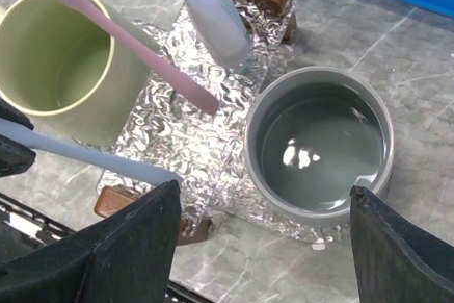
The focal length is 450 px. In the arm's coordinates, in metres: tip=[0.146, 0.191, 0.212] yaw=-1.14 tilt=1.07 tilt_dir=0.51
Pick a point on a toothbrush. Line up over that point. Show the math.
Toothbrush: at (55, 147)
Spot straight below the gripper: (301, 207)
Offset right in the picture ≈ -0.097 m
Offset up in the picture ≈ 0.023 m
Picture right, in the arm's axes = (cos(yaw), sin(yaw)) = (cos(-1.14), sin(-1.14)) = (0.418, -0.909)
Picture up, in the arm's axes = (-sin(yaw), cos(yaw)) = (0.909, 0.418)
Move = offset right × picture right + offset up × picture up = -0.097 × (0.418, -0.909) + 0.023 × (0.909, 0.418) = (-0.020, 0.098) m
New position = tip + move = (0.146, 0.191) + (-0.020, 0.098) = (0.126, 0.289) m
Distance to move = √((-0.020)² + 0.098²) = 0.100 m
Lined up to begin with (within 0.02 m)? 0.100 ≥ 0.02, so no
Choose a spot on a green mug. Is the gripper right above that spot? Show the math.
Green mug: at (68, 74)
Spot straight below the gripper: (301, 207)
Offset right in the picture ≈ -0.202 m
Offset up in the picture ≈ 0.114 m
Picture right, in the arm's axes = (cos(yaw), sin(yaw)) = (cos(-1.14), sin(-1.14)) = (0.418, -0.909)
Picture up, in the arm's axes = (-sin(yaw), cos(yaw)) = (0.909, 0.418)
Move = offset right × picture right + offset up × picture up = -0.202 × (0.418, -0.909) + 0.114 × (0.909, 0.418) = (0.019, 0.231) m
New position = tip + move = (0.146, 0.191) + (0.019, 0.231) = (0.165, 0.422) m
Distance to move = √(0.019² + 0.231²) = 0.232 m
Lined up (within 0.02 m)? 0.232 ≥ 0.02, so no
